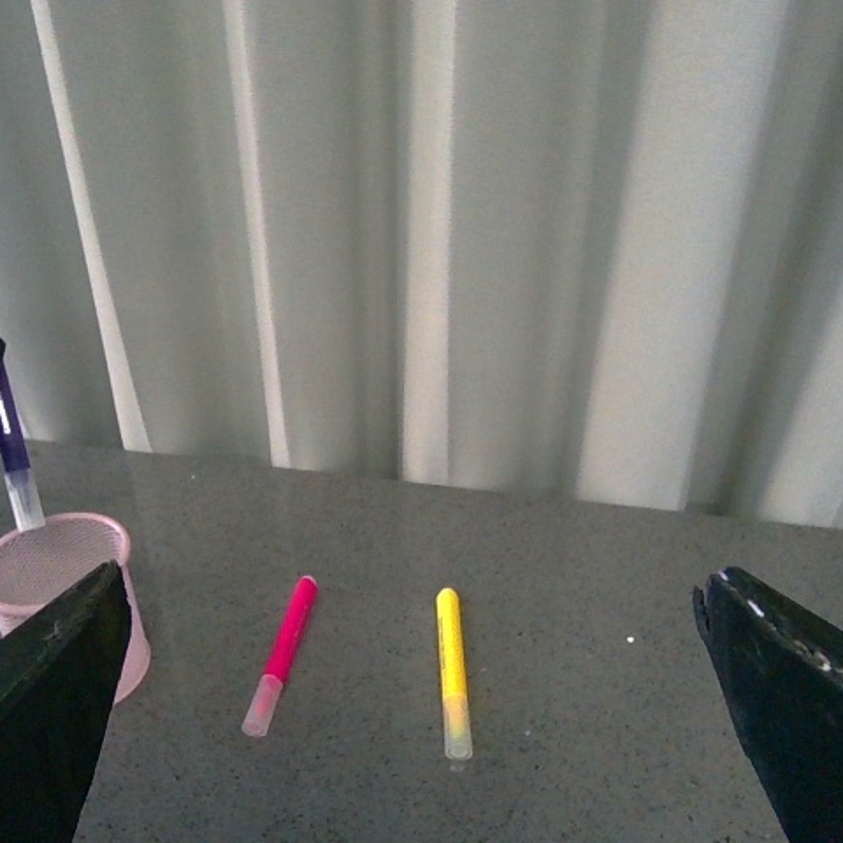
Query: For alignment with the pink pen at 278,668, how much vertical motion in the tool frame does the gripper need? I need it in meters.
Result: 0.297 down
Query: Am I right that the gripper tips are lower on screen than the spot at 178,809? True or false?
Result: false
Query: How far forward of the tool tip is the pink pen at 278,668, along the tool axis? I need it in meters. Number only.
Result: 0.244
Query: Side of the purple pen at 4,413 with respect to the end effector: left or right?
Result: left
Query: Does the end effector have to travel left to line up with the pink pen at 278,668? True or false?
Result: true
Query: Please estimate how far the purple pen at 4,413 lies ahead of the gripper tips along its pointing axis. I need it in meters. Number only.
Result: 0.292
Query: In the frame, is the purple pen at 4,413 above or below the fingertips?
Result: above
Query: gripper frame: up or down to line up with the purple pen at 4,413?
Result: down
